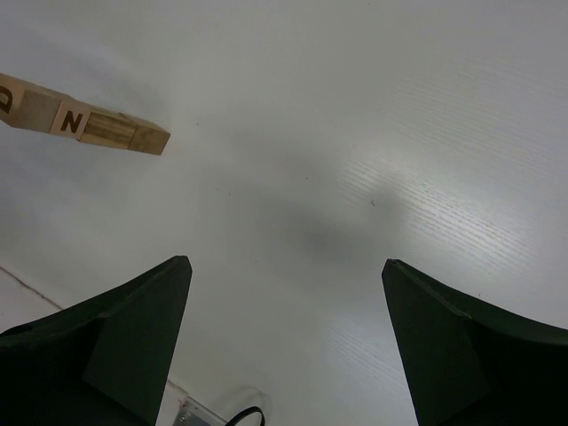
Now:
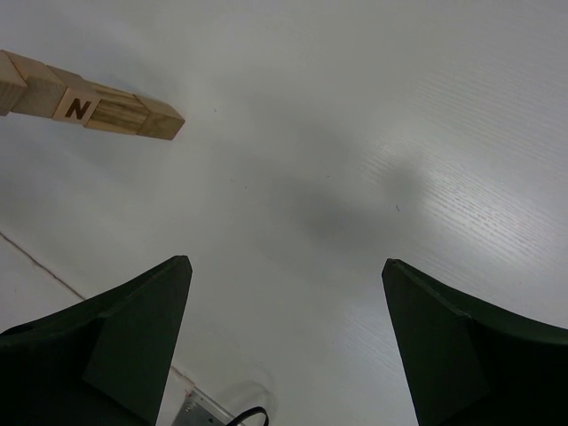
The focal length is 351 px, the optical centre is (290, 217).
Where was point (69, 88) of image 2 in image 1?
[62, 101]
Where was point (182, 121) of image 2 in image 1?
[168, 134]
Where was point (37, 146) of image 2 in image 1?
[24, 168]
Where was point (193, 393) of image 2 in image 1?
[187, 403]
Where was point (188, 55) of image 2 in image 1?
[171, 74]
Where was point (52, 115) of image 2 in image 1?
[49, 129]
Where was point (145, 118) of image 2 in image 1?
[133, 131]
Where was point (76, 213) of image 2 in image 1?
[64, 231]
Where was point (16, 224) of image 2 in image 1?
[2, 246]
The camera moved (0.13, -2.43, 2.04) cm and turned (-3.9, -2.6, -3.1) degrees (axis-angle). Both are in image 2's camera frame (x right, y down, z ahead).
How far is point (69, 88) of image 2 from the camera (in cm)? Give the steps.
In image 1: (62, 101)
Lens distortion: small
With the camera's turn undone = (62, 101) rotated by (3.9, 2.6, 3.1) degrees = (86, 66)
Disparity in y = 66 - 88 = -22 px
Pixels from centre = 66 - 217 = -151 px
Depth = (focal length × move down - pixels from centre × move ahead) / disparity = (351 × (-2.43) - (-151) × 2.04) / (-22) = (-852.93 - (-308.04)) / (-22) = -544.89 / (-22) = 24.8 cm
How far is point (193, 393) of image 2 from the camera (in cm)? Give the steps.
In image 1: (187, 403)
Lens distortion: small
With the camera's turn undone = (187, 403) rotated by (3.9, 2.6, 3.1) degrees = (198, 366)
Disparity in y = 366 - 393 = -27 px
Pixels from centre = 366 - 217 = 149 px
Depth = (focal length × move down - pixels from centre × move ahead) / disparity = (351 × (-2.43) - 149 × 2.04) / (-27) = (-852.93 - 303.96) / (-27) = -1156.89 / (-27) = 42.8 cm
